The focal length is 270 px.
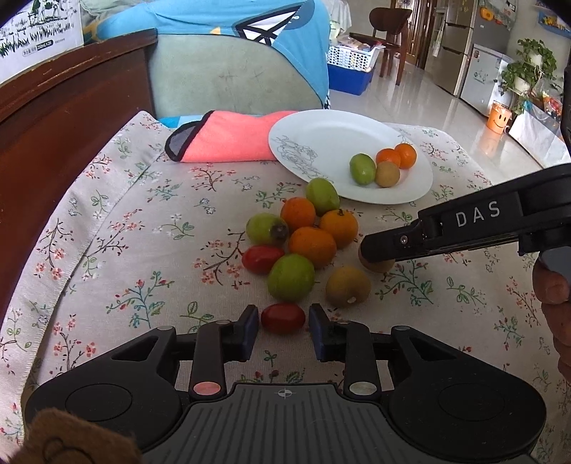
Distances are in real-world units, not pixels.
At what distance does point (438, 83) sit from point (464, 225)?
143.84 inches

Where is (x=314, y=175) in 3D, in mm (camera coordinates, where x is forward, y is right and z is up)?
(256, 28, 71)

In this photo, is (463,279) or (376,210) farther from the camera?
(376,210)

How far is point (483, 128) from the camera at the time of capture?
162.1 cm

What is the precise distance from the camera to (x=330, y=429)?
0.153ft

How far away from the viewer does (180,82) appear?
0.384 m

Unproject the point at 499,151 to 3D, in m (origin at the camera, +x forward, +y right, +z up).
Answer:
(1.359, 1.525, 0.684)

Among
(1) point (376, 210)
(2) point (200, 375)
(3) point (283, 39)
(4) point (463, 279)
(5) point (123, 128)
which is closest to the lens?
(2) point (200, 375)

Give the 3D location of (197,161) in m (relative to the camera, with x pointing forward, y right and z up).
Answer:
(0.283, -0.101, 0.098)

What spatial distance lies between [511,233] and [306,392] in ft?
0.307

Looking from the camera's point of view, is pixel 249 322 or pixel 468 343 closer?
pixel 249 322

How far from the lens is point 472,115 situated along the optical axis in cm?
183.3

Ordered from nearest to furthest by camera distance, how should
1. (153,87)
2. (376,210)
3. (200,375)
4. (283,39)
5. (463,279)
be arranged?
(200,375) → (463,279) → (376,210) → (283,39) → (153,87)

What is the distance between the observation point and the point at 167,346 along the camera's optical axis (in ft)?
0.262

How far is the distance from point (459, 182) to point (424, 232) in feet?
0.933

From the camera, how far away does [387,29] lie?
182.5 cm

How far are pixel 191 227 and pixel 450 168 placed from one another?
36.1 cm

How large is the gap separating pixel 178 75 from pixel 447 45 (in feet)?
11.273

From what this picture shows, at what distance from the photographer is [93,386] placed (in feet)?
0.165

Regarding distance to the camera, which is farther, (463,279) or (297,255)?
(463,279)

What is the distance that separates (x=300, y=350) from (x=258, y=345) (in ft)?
0.088

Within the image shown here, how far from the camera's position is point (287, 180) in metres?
0.275

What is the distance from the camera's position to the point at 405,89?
6.354ft
